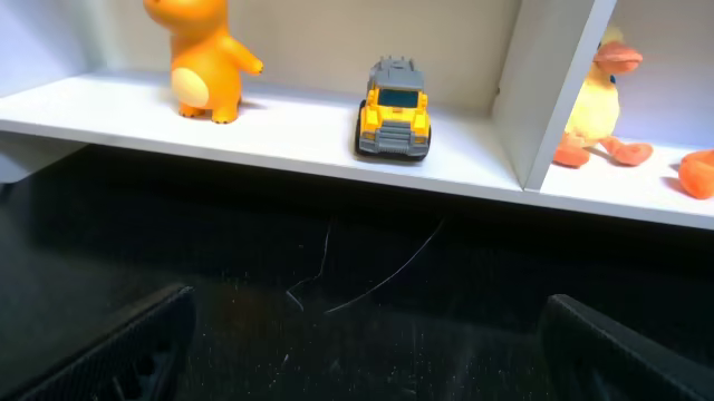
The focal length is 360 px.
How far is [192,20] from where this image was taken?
0.296 metres

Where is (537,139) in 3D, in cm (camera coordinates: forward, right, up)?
(27.3, 14.3, 4.7)

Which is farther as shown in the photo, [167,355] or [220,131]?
[220,131]

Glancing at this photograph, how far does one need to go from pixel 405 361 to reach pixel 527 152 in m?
0.188

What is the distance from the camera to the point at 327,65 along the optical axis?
44.9 cm

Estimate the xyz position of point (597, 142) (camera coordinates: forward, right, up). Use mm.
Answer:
(338, 234, 56)

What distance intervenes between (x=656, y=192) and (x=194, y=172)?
477mm

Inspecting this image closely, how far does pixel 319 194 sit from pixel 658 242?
37.6 cm

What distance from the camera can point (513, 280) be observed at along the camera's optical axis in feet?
1.082

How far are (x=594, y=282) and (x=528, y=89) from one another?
0.188 m

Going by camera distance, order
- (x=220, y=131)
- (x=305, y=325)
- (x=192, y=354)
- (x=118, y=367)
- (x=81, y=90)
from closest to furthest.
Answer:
(x=118, y=367) < (x=192, y=354) < (x=305, y=325) < (x=220, y=131) < (x=81, y=90)

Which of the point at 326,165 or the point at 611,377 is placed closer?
the point at 611,377

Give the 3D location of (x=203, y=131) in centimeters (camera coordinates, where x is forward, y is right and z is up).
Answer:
(34.1, -13.8, 6.6)

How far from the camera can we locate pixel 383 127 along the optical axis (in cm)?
28.4

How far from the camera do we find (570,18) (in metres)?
0.248

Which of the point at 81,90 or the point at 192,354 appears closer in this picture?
the point at 192,354

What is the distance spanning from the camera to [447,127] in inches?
15.24

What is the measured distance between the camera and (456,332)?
0.914ft

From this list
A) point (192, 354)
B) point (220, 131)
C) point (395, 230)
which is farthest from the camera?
point (395, 230)

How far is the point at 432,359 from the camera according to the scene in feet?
0.845

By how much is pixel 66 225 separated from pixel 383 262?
0.317 metres

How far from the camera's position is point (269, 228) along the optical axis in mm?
371

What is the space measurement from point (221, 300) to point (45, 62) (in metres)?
0.378
